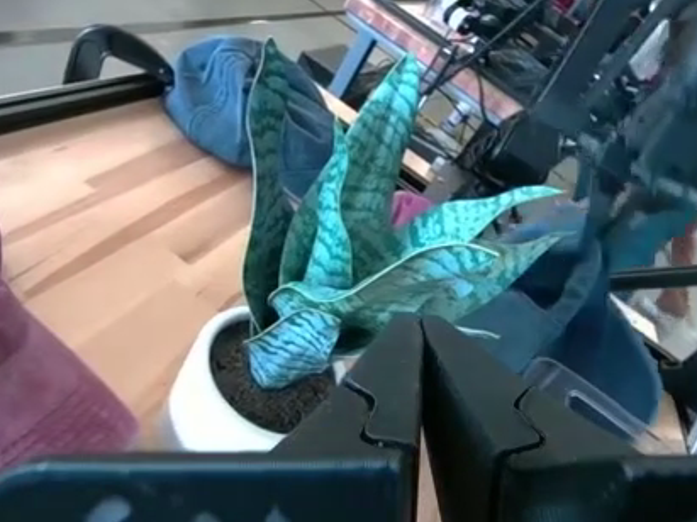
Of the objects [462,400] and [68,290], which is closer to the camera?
[462,400]

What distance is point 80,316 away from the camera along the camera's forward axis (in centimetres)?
36.8

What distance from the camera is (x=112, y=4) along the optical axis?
2.90 meters

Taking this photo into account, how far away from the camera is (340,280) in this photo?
255 mm

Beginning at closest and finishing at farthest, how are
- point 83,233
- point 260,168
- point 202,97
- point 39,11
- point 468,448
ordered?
point 468,448
point 260,168
point 83,233
point 202,97
point 39,11

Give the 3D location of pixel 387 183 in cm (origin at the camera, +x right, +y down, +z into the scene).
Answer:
(2.2, -4.3, 30.2)

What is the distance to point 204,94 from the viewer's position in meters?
0.56

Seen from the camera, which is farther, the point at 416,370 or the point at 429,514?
the point at 429,514

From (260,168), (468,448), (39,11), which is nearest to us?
(468,448)

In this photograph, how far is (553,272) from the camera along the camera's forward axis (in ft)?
1.33

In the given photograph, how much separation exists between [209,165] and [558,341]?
14.92 inches

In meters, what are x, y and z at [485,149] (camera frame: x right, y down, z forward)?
(0.170, -0.137, 0.668)

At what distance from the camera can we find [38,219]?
411 mm

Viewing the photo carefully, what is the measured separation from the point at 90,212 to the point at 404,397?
42.9 cm

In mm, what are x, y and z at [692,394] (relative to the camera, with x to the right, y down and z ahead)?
(445, 172, 687)

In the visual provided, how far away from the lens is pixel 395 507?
0.119 ft

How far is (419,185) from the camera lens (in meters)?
0.76

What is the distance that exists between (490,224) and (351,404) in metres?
0.19

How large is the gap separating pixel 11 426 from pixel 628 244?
40.9cm

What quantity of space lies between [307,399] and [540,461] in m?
0.27

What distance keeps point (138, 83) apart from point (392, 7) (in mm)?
1525

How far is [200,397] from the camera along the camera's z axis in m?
0.29

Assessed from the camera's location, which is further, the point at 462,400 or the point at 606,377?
the point at 606,377
